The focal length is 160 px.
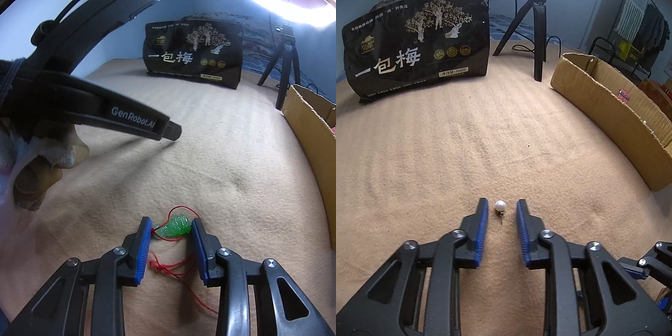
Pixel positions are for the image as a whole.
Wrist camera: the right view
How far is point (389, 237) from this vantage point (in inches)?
3.99

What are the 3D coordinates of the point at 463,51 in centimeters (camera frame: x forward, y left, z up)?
(18.3, 6.0, 17.2)

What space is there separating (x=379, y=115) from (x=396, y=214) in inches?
5.83

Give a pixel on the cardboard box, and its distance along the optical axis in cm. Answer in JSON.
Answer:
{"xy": [617, 111], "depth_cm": 16.1}

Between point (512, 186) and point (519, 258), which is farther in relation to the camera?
point (512, 186)

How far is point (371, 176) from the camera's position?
123 mm

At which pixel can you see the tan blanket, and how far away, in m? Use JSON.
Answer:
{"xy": [423, 160], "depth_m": 0.143}

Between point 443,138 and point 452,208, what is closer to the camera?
point 452,208

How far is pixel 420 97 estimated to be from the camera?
189 mm

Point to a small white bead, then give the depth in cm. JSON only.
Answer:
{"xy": [500, 206], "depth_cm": 12.6}

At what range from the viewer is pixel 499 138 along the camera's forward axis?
0.551ft

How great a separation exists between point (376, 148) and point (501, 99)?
17.4 cm

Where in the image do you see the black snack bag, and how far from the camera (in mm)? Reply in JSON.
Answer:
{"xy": [417, 44], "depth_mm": 152}

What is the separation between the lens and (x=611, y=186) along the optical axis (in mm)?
158

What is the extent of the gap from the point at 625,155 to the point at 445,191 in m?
0.24

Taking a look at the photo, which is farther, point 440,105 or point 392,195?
point 440,105

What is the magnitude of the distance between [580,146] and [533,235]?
0.14 meters

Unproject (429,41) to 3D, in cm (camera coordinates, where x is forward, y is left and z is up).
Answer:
(15.6, 10.6, 18.1)

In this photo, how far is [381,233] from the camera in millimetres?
101

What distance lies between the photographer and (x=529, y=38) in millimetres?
445

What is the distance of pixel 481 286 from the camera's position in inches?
3.83
